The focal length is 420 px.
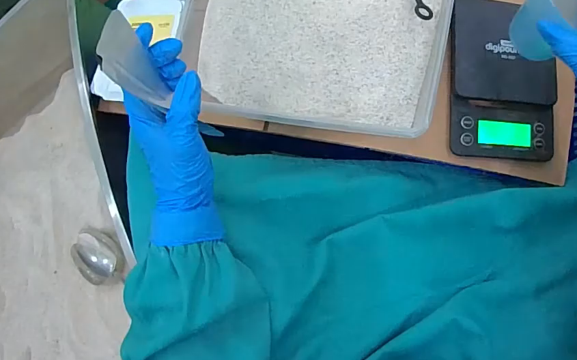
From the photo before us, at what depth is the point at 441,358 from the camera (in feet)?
1.243

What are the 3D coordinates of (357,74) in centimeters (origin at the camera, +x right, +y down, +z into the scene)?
(6.9, -11.2, 43.3)

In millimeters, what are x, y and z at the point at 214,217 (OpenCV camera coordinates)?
(-63, 30, 349)

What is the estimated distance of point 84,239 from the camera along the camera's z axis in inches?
33.12

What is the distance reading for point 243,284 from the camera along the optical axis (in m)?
0.348

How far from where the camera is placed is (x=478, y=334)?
0.383 meters

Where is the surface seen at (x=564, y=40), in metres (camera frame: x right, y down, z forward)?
(0.196, -0.111, 0.251)

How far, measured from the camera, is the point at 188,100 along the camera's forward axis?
0.283m

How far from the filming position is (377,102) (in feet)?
1.454

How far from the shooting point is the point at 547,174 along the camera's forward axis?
429mm

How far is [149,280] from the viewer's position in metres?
0.331

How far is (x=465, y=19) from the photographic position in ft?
1.409
